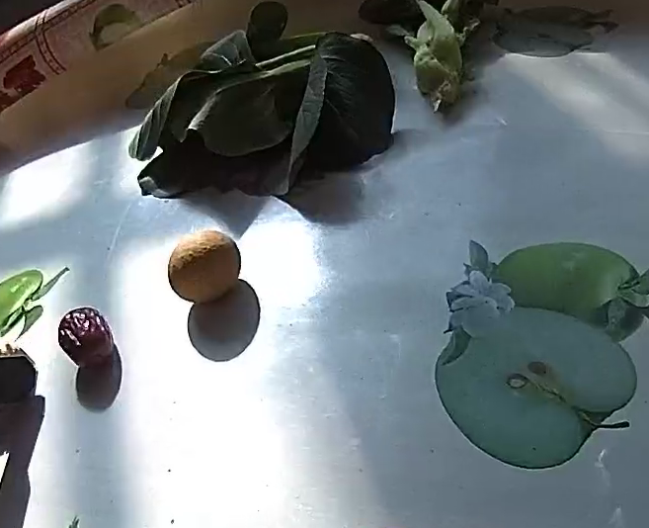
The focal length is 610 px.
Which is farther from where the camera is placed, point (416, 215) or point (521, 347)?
point (416, 215)

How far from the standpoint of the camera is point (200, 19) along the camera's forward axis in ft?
1.54

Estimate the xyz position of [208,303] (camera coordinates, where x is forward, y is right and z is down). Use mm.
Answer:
(236, -45, 14)

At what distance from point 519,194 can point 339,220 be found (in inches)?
2.86

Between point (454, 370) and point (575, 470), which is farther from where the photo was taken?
point (454, 370)

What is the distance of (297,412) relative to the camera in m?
0.18

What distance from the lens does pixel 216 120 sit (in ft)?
0.92

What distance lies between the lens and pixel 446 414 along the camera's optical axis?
170 mm

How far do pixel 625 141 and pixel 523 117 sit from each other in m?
0.05

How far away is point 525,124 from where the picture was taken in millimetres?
273

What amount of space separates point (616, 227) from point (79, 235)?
25.9cm

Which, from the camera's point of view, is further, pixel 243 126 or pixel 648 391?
pixel 243 126

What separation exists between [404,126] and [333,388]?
0.508 ft

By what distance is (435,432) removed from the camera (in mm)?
167

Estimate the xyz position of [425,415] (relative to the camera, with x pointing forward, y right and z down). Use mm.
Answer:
(172, 29, 44)

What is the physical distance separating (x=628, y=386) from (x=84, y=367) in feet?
0.64

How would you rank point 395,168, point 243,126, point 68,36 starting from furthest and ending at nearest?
point 68,36, point 243,126, point 395,168

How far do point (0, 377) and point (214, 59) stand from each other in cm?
24.3

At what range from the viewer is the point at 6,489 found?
20.0cm

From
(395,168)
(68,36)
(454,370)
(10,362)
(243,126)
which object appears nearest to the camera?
(454,370)

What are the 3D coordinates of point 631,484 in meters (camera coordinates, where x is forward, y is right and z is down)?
(0.139, 0.082, 0.055)

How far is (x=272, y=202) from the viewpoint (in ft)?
0.90

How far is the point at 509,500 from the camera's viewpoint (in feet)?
0.48
